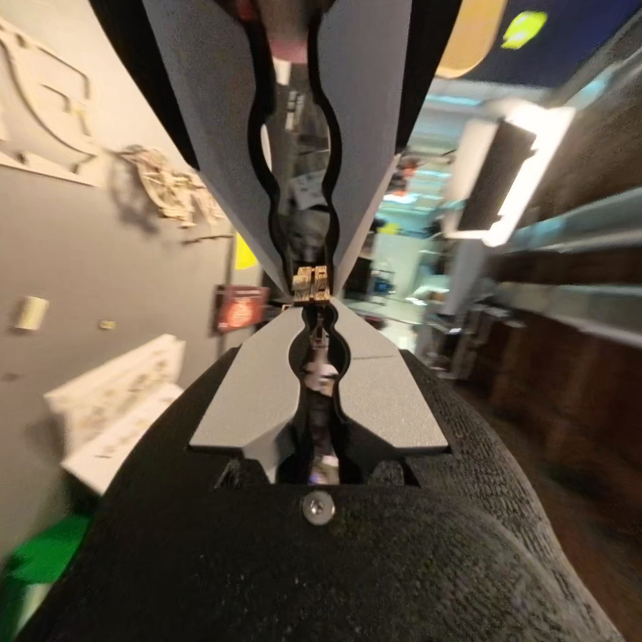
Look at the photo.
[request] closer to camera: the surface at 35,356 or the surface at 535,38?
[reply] The surface at 35,356
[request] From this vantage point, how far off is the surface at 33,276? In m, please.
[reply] Approximately 0.230 m
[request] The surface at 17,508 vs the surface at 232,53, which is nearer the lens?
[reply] The surface at 232,53
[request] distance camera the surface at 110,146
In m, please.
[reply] Approximately 0.268 m
